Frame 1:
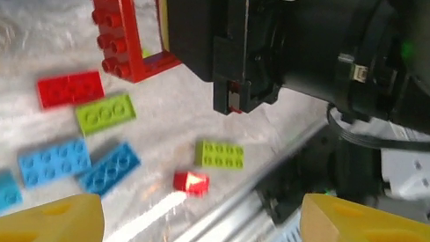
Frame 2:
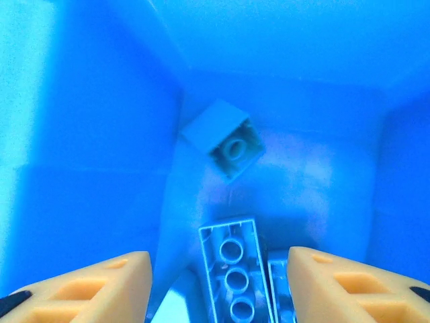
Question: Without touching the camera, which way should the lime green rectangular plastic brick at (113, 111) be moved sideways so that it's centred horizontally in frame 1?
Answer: right

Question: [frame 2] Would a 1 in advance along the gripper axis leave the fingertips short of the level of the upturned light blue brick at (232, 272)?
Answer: Yes.

